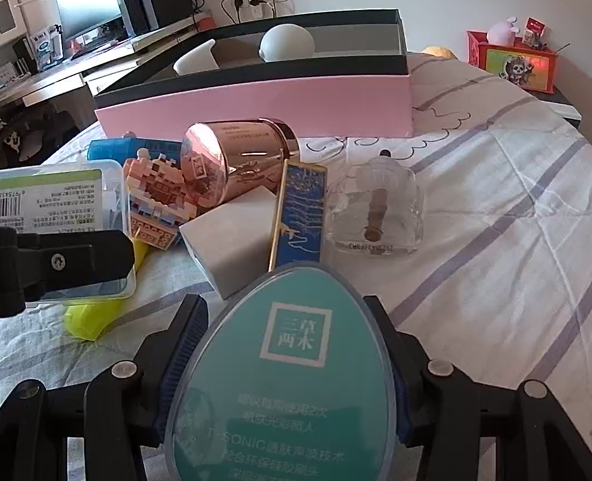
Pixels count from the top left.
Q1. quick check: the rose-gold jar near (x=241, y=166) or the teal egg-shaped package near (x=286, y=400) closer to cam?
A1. the teal egg-shaped package

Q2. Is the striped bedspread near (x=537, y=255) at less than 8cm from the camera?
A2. no

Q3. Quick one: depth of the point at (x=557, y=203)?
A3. 15cm

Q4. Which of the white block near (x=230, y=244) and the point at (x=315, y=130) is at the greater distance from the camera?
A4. the point at (x=315, y=130)

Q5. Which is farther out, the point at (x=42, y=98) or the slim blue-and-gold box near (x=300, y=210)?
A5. the point at (x=42, y=98)

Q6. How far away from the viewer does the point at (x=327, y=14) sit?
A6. 36cm

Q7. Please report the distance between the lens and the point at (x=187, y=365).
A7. 8cm

